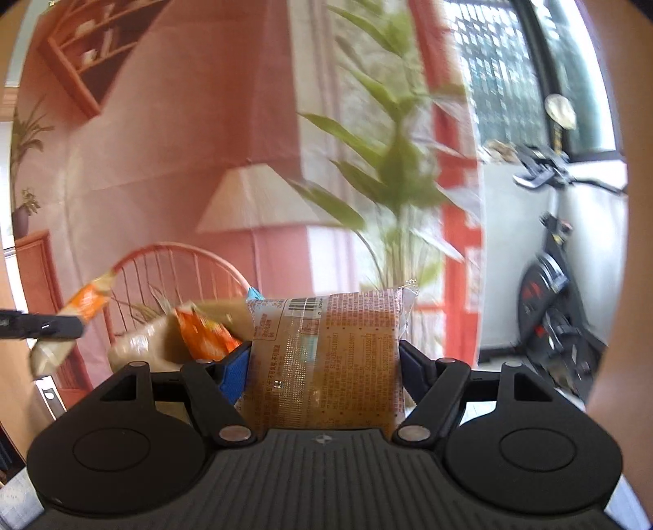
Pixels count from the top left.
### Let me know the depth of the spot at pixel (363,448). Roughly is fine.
around 5 cm

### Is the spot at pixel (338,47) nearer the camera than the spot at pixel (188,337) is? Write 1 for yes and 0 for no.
0

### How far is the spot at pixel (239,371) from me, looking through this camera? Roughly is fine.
around 11 cm

